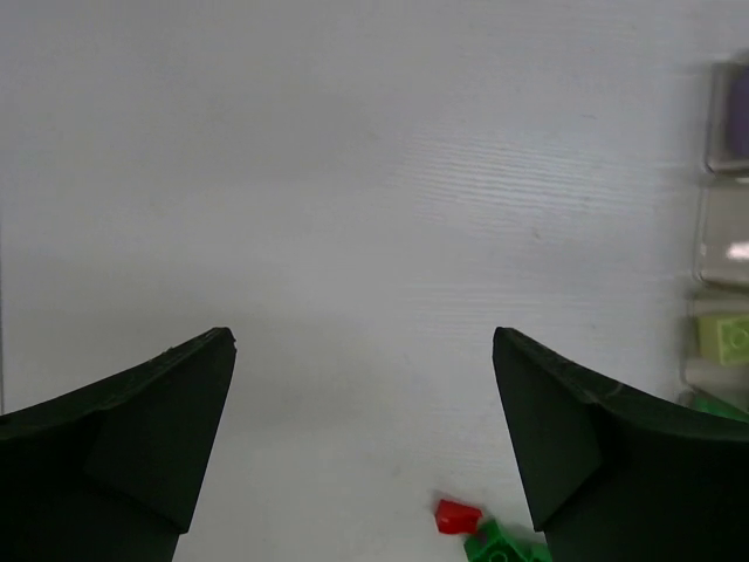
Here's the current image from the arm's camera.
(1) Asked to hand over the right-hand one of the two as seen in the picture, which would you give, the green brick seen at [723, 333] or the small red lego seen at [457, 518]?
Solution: The green brick.
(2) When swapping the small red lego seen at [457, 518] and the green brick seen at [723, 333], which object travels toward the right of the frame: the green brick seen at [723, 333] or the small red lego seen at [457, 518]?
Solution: The small red lego.
